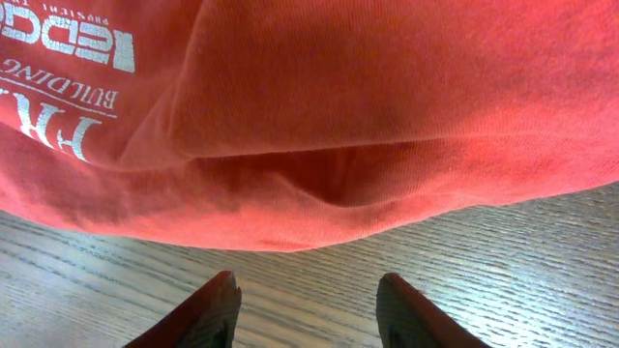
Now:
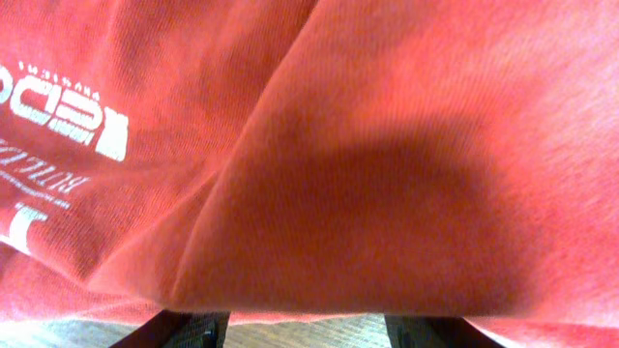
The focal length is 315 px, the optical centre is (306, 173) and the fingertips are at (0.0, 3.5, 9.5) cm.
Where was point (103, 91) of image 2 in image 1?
[110, 17]
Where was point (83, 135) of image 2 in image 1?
[102, 57]
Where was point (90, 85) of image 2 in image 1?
[99, 14]
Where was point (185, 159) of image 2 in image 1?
[177, 62]
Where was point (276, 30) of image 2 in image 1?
out of view
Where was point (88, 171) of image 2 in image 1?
[114, 85]
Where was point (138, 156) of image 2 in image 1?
[144, 65]
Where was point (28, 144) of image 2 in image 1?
[66, 72]
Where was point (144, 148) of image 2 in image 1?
[147, 58]
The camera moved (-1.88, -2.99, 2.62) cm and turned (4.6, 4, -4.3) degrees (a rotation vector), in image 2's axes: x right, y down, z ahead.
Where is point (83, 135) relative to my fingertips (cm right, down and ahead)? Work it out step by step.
In image 1: (102, 57)
Lens distortion: small
Without the rotation = (102, 57) rotated by (-4.6, -4, 4.3) degrees = (84, 64)
Parallax in y = 64 - 135 = -71 px
Pixels from centre = 64 - 173 = -109 px
Depth = (focal length × move down - pixels from centre × move ahead) / parallax = (315 × (-2.99) - (-109) × 2.62) / (-71) = (-941.85 - (-285.58)) / (-71) = -656.27 / (-71) = 9.2 cm
Right of the camera = (x - centre x) × depth / focal length = (83 - 306) × 9.2 / 315 = -6.5 cm
Down from the camera = (y - centre y) × depth / focal length = (135 - 173) × 9.2 / 315 = -1.1 cm
From the fingertips = (right, down, depth) - fingertips = (-6.5, -1.1, 9.2) - (0.0, 3.5, 9.5) = (-6.5, -4.6, -0.3) cm
If I closed now, would that point be between the fingertips? no
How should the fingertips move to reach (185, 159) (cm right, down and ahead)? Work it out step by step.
In image 1: (177, 62)
Lens distortion: small
Without the rotation = (177, 62) rotated by (-4.6, -4, 4.3) degrees = (162, 77)
Parallax in y = 77 - 159 = -82 px
Pixels from centre = 77 - 173 = -96 px
Depth = (focal length × move down - pixels from centre × move ahead) / parallax = (315 × (-2.99) - (-96) × 2.62) / (-82) = (-941.85 - (-251.52)) / (-82) = -690.33 / (-82) = 8.4 cm
Right of the camera = (x - centre x) × depth / focal length = (185 - 306) × 8.4 / 315 = -3.2 cm
Down from the camera = (y - centre y) × depth / focal length = (159 - 173) × 8.4 / 315 = -0.4 cm
From the fingertips = (right, down, depth) - fingertips = (-3.2, -0.4, 8.4) - (0.0, 3.5, 9.5) = (-3.2, -3.9, -1.1) cm
If I closed now, would that point be between the fingertips? no
